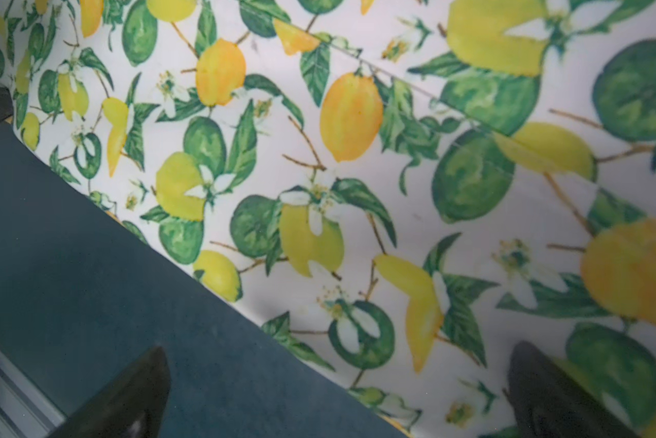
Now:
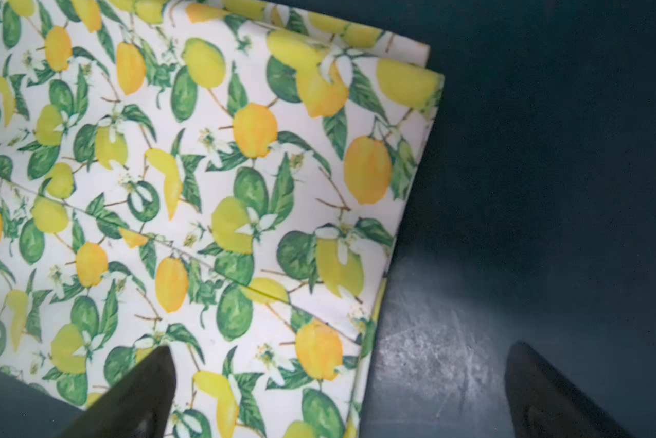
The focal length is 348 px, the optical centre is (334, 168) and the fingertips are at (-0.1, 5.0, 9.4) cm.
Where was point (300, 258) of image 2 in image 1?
[649, 99]
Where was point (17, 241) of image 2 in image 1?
[119, 30]
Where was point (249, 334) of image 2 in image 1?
[492, 219]
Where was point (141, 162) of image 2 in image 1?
out of view
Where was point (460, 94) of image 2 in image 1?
out of view
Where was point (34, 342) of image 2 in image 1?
[135, 169]
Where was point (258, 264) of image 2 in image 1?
[548, 97]
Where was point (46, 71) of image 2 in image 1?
out of view
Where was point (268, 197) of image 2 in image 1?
out of view
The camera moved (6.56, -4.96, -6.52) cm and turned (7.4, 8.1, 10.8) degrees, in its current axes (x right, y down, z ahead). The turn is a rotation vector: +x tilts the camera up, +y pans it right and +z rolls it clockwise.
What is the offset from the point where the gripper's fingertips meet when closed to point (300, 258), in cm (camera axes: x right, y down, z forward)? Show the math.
Match in image 1: (649, 99)
Lens distortion: small
Without the rotation = (649, 99) rotated by (-7.4, -8.1, -10.8) degrees = (552, 103)
Parallax in x = 552 - 300 = 252 px
Pixels from centre = 552 - 334 = 218 px
Depth = (focal length * move right - pixels from centre * move ahead) / parallax = (348 * 6.56 - 218 * (-6.52)) / 252 = (2282.88 - (-1421.36)) / 252 = 3704.24 / 252 = 14.7 cm
Right of the camera ~ -1.4 cm
Down from the camera ~ 3.6 cm
From the fingertips = (right, down, depth) - fingertips = (-1.4, 3.6, 14.7) - (-0.1, 5.0, 9.4) = (-1.3, -1.4, 5.3) cm
Would the fingertips close on that exact spot? no
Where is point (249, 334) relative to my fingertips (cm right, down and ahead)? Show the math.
Match in image 1: (492, 219)
Lens distortion: small
Without the rotation = (492, 219) rotated by (-7.4, -8.1, -10.8) degrees = (449, 236)
Parallax in x = 449 - 249 = 200 px
Pixels from centre = 449 - 334 = 115 px
Depth = (focal length * move right - pixels from centre * move ahead) / parallax = (348 * 6.56 - 115 * (-6.52)) / 200 = (2282.88 - (-749.8)) / 200 = 3032.68 / 200 = 15.2 cm
Right of the camera ~ -3.7 cm
Down from the camera ~ 6.8 cm
From the fingertips = (right, down, depth) - fingertips = (-3.7, 6.8, 15.2) - (-0.1, 5.0, 9.4) = (-3.6, 1.8, 5.8) cm
Would the fingertips close on that exact spot? no
